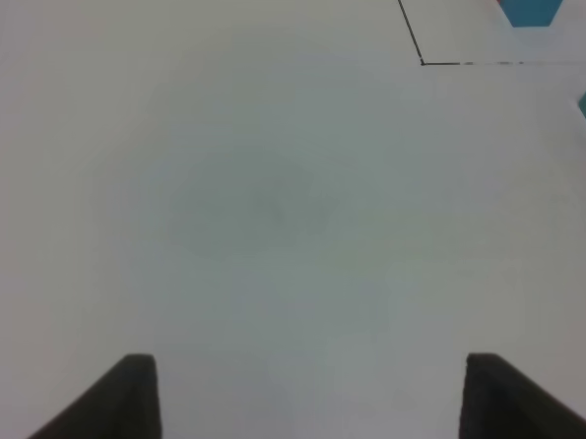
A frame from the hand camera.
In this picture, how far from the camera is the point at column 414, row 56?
approximately 21.5 inches
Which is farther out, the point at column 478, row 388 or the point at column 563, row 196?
the point at column 563, row 196
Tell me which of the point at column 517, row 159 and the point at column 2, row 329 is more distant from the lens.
the point at column 517, row 159
